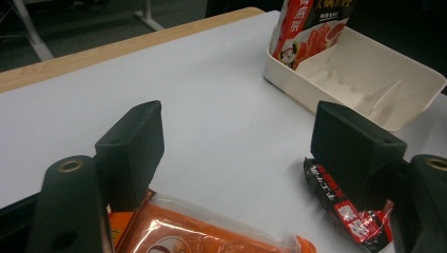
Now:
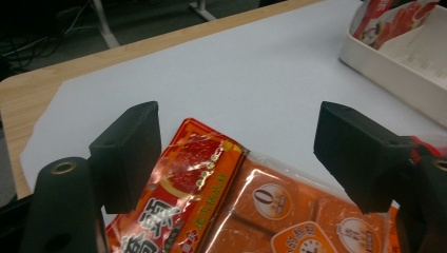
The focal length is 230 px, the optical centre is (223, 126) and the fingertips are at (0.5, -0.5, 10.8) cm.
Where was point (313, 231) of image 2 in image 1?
out of view
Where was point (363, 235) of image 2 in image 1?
out of view
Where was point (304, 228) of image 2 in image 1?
out of view
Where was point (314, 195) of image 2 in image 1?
[222, 243]
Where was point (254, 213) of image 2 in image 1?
out of view
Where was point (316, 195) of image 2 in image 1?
[224, 243]
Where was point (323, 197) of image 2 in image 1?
[230, 244]
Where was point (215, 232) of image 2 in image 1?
out of view
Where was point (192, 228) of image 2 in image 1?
out of view
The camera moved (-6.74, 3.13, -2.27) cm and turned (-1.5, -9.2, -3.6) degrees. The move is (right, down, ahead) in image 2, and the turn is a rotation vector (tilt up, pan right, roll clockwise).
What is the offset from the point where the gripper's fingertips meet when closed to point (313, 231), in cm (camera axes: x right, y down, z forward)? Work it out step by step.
Match in image 1: out of view, so can't triangulate
Depth by eye ≈ 20.2 cm
Right of the camera = (x - centre x) * depth / focal length = (313 - 223) * 20.2 / 230 = 7.9 cm
Down from the camera = (y - centre y) * depth / focal length = (231 - 126) * 20.2 / 230 = 9.2 cm
From the fingertips = (right, down, depth) - fingertips = (7.9, 9.2, 20.2) - (0.5, -0.5, 10.8) = (7.4, 9.7, 9.4) cm
Between the fingers? no
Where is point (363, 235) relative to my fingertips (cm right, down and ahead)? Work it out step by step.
Match in image 1: out of view, so can't triangulate
Depth by eye ≈ 20.2 cm
Right of the camera ≈ 12.4 cm
Down from the camera ≈ 9.7 cm
From the fingertips = (right, down, depth) - fingertips = (12.4, 9.7, 20.2) - (0.5, -0.5, 10.8) = (11.9, 10.2, 9.4) cm
Between the fingers? no
